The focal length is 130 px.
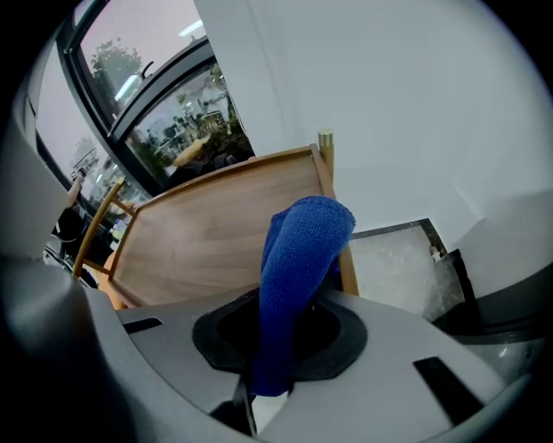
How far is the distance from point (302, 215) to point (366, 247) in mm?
834

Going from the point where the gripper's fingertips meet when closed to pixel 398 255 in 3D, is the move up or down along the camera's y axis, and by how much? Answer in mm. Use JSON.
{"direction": "down", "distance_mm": 164}

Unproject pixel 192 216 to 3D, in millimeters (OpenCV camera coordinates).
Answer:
(-168, -6, 215)

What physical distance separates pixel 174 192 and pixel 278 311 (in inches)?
14.93

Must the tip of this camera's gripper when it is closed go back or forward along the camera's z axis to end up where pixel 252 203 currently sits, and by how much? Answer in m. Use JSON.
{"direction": "forward", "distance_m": 0.075}

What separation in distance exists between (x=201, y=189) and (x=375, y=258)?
88.8 centimetres

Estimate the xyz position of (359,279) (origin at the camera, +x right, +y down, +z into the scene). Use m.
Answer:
(0.441, 0.336, 0.644)

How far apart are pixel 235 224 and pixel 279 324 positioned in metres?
0.13

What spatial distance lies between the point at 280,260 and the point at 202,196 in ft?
0.79

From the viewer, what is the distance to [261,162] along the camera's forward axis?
8.78 inches

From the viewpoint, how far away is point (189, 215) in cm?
21.9

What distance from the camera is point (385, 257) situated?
0.65 m

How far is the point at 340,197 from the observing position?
1.576 ft

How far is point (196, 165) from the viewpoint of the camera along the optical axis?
1.663ft

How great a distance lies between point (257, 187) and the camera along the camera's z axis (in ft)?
0.65

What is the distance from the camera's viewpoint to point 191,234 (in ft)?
0.63

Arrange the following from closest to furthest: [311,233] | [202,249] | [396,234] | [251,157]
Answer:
[311,233] → [202,249] → [251,157] → [396,234]

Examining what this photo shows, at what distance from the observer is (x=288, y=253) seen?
0.232 feet

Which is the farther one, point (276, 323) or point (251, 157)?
point (251, 157)

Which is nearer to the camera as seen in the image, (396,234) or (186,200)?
(186,200)

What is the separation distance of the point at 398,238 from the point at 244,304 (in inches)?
38.43

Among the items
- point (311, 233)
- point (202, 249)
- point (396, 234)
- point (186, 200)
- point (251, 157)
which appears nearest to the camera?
point (311, 233)

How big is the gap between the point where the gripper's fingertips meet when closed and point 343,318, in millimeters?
64

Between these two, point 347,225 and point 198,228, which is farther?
point 198,228

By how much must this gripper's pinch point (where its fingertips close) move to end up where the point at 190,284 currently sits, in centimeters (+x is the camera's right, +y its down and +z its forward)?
(-11.6, 3.3, 3.7)

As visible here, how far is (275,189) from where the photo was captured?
183mm

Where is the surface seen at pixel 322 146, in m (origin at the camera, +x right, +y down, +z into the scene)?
(0.060, -0.110, 0.176)
